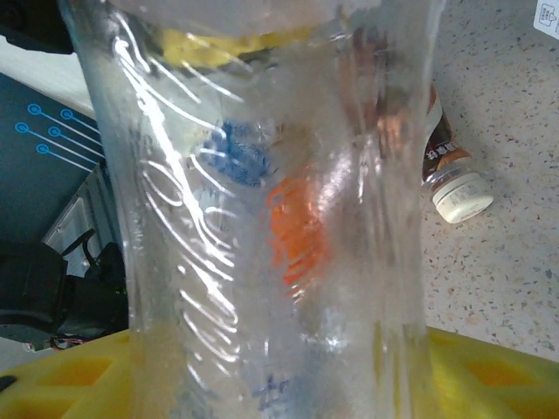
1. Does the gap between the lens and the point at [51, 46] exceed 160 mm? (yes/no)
No.
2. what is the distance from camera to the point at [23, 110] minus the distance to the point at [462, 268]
Approximately 303 mm.
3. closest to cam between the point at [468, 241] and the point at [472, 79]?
The point at [468, 241].
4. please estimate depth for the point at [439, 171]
Approximately 212 mm.
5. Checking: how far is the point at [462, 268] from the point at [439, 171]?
Approximately 63 mm.
